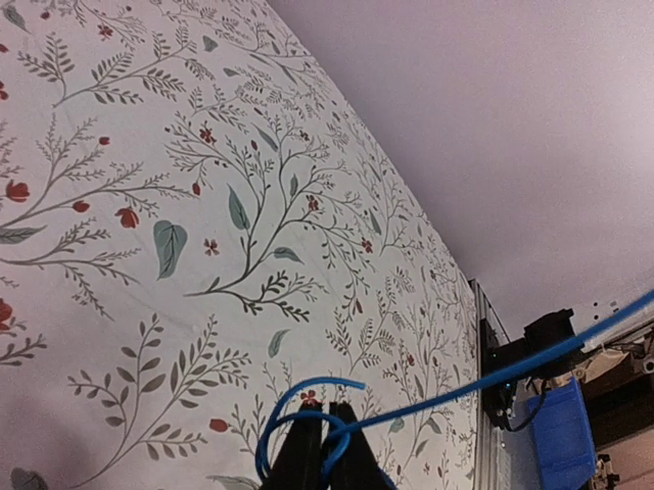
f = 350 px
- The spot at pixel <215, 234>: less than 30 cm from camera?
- yes
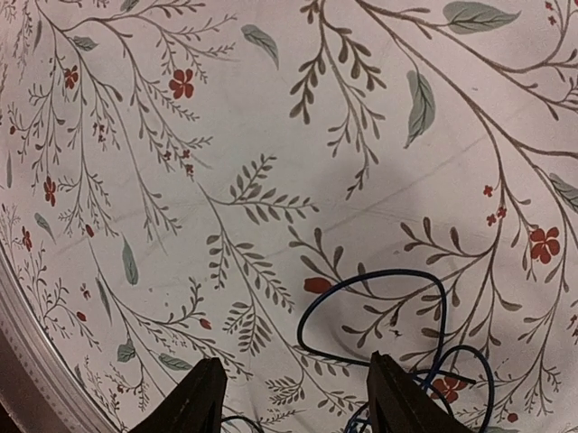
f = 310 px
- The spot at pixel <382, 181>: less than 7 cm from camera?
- no
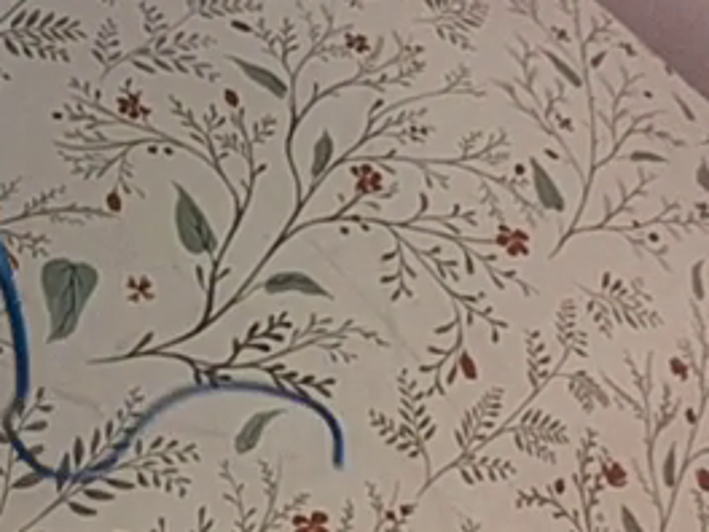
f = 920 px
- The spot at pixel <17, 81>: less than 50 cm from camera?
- yes
